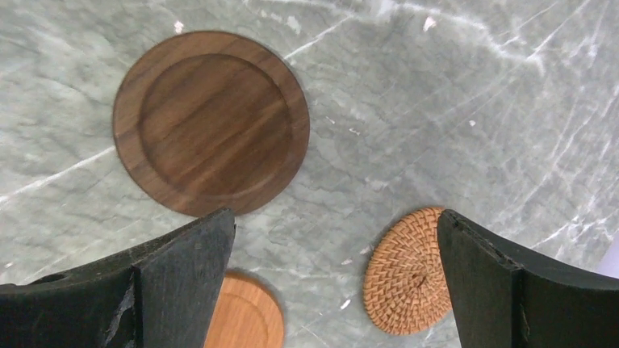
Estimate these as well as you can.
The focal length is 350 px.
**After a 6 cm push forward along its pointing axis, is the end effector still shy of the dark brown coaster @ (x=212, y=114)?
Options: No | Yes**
No

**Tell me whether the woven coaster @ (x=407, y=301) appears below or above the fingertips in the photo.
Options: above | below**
below

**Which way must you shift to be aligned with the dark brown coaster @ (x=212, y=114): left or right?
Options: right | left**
left

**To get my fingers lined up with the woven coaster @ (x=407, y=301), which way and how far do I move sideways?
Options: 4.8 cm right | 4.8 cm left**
4.8 cm right

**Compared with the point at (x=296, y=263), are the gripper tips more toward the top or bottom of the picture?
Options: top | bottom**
top

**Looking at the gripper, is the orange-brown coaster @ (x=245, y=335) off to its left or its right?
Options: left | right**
left

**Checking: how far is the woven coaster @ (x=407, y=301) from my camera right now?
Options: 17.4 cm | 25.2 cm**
25.2 cm

